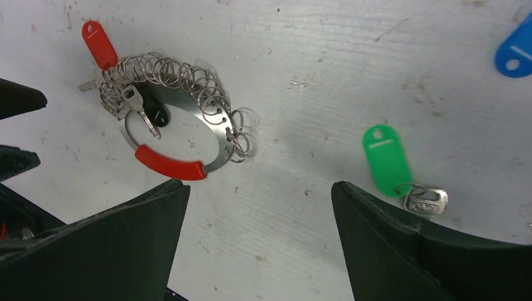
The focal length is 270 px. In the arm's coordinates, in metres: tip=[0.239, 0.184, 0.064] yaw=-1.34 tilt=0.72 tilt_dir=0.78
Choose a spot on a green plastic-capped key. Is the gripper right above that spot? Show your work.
Green plastic-capped key: at (381, 142)
Going straight down, the gripper lands at: (294, 153)
Error right in the image ≈ 0.059 m
Error up in the image ≈ 0.015 m
Image right, in the arm's axes = (cos(yaw), sin(yaw)) = (cos(-1.34), sin(-1.34)) = (0.229, -0.973)
Image up, in the arm's axes = (-sin(yaw), cos(yaw)) = (0.973, 0.229)
Move = error right * image right + error up * image up = 0.059 * (0.229, -0.973) + 0.015 * (0.973, 0.229) = (0.028, -0.054) m
Goal = tip + move = (0.239, 0.184) + (0.028, -0.054) = (0.267, 0.130) m
Length of the move = sqrt(0.028^2 + (-0.054)^2) = 0.061 m
Lined up (within 0.02 m)? 0.061 >= 0.02, so no
